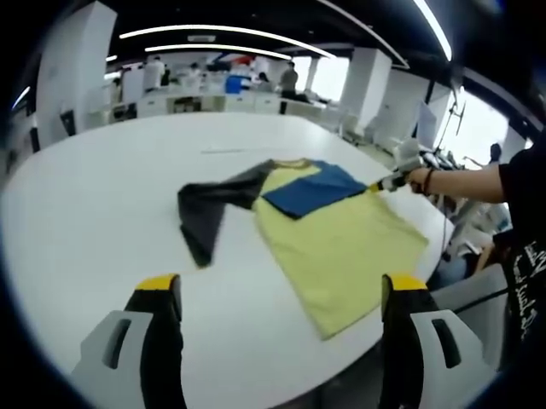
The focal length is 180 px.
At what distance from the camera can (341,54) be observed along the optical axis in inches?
147.39

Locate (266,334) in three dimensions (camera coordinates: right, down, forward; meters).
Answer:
(-0.015, 0.154, 0.169)

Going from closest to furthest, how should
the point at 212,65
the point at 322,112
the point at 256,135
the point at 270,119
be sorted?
the point at 256,135, the point at 270,119, the point at 322,112, the point at 212,65

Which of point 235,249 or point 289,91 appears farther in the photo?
point 289,91

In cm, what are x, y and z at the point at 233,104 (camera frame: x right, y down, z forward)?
(-61.5, -128.4, 209.8)

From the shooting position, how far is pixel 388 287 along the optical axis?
8.4 centimetres

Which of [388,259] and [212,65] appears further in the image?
[212,65]

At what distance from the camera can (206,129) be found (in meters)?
0.69

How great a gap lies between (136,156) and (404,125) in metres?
4.87

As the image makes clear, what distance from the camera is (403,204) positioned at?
0.49 m

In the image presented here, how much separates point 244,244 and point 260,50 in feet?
22.57

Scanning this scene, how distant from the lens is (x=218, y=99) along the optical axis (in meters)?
2.27

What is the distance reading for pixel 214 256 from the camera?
0.804ft

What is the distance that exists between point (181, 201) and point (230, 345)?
25.3 centimetres

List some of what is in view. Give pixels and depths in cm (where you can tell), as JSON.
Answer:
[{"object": "grey sleeve", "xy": [208, 208], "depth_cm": 31.6}, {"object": "garment", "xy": [341, 239], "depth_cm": 31.8}, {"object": "white table", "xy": [86, 222]}]

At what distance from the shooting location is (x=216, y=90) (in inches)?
78.83

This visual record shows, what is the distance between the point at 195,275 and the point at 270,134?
0.66 meters

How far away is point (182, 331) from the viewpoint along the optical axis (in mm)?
146
